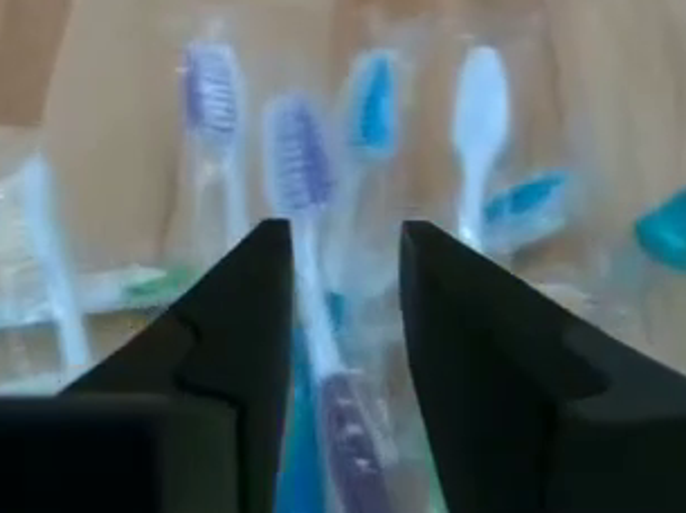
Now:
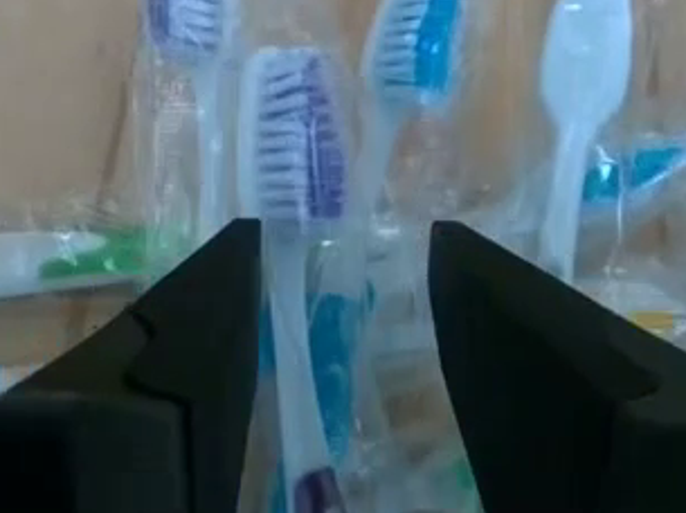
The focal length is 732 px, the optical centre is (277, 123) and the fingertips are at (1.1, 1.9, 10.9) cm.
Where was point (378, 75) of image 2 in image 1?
[344, 140]
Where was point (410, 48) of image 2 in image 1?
[361, 118]
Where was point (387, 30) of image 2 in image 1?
[347, 108]
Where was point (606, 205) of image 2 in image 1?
[507, 223]
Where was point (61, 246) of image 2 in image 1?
[138, 277]
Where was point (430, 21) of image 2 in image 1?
[374, 99]
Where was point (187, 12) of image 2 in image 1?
[212, 108]
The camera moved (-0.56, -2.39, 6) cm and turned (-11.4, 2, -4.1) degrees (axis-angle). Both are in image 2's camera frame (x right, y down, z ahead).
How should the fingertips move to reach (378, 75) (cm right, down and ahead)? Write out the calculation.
Match in image 1: (344, 140)
Lens distortion: small
Without the rotation = (344, 140) rotated by (11.4, -2, 4.1) degrees = (323, -3)
Shift in y = -3 − 75 = -78 px
Pixels from centre = -3 − 123 = -126 px
Depth = (focal length × move down − pixels from centre × move ahead) / shift = (732 × (-2.39) − (-126) × 6) / (-78) = (-1749.48 − (-756)) / (-78) = -993.48 / (-78) = 12.7 cm
Right of the camera = (x − centre x) × depth / focal length = (378 − 277) × 12.7 / 732 = 1.8 cm
Down from the camera = (y − centre y) × depth / focal length = (75 − 123) × 12.7 / 732 = -0.8 cm
From the fingertips = (right, down, depth) − fingertips = (1.8, -0.8, 12.7) − (1.1, 1.9, 10.9) = (0.7, -2.7, 1.8) cm
Would the fingertips close on that exact spot? no
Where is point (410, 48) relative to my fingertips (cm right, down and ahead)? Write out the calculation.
Match in image 1: (361, 118)
Lens distortion: small
Without the rotation = (361, 118) rotated by (11.4, -2, 4.1) degrees = (342, -24)
Shift in y = -24 − 48 = -72 px
Pixels from centre = -24 − 123 = -147 px
Depth = (focal length × move down − pixels from centre × move ahead) / shift = (732 × (-2.39) − (-147) × 6) / (-72) = (-1749.48 − (-882)) / (-72) = -867.48 / (-72) = 12.0 cm
Right of the camera = (x − centre x) × depth / focal length = (410 − 277) × 12.0 / 732 = 2.2 cm
Down from the camera = (y − centre y) × depth / focal length = (48 − 123) × 12.0 / 732 = -1.2 cm
From the fingertips = (right, down, depth) − fingertips = (2.2, -1.2, 12.0) − (1.1, 1.9, 10.9) = (1.1, -3.1, 1.1) cm
Would the fingertips close on that exact spot? no
